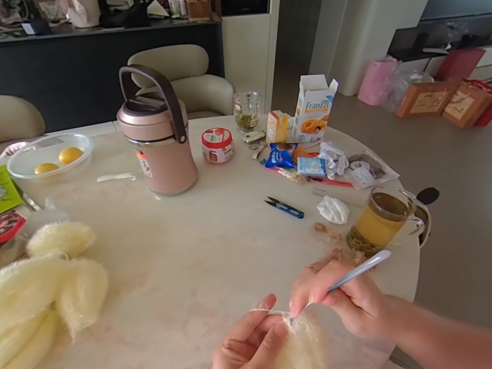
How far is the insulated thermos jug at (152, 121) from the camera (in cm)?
52.0
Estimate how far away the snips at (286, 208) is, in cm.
54.6
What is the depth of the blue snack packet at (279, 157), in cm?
66.0
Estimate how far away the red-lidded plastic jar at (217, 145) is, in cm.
66.9
